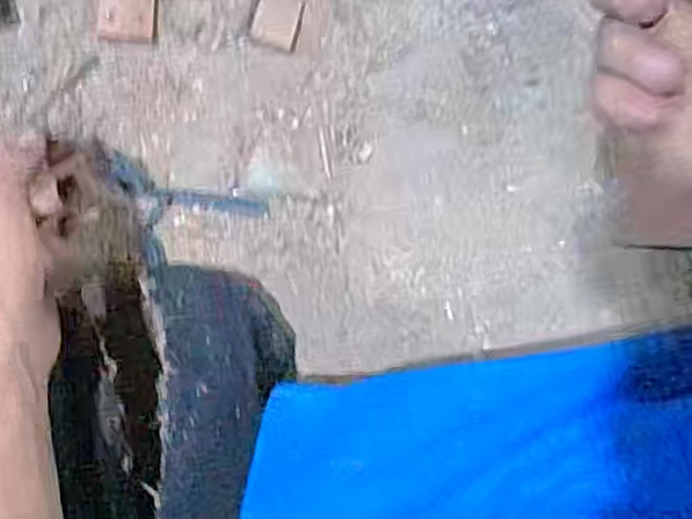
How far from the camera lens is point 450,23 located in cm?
58.2

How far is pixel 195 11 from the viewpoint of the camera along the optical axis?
508 millimetres

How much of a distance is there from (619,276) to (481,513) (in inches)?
9.86

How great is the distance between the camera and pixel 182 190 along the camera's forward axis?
0.50m

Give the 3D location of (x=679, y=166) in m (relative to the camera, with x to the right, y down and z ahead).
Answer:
(0.111, -0.032, 0.307)

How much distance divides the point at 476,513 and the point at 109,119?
31.9 centimetres

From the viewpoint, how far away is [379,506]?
0.43m

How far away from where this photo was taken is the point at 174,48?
505mm

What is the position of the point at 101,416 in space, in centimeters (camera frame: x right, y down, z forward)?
(-13.9, 8.9, 41.8)

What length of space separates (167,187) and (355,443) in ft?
0.67

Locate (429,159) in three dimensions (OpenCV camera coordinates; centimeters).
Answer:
(5.1, -6.9, 57.1)

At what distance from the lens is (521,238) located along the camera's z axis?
59.3cm

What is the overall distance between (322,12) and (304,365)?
0.788ft

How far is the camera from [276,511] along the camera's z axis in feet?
1.38

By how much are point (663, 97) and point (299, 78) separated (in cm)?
27.8

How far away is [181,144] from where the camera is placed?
506 mm

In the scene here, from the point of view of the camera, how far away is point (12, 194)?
1.191ft

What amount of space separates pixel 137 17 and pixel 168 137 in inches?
3.15
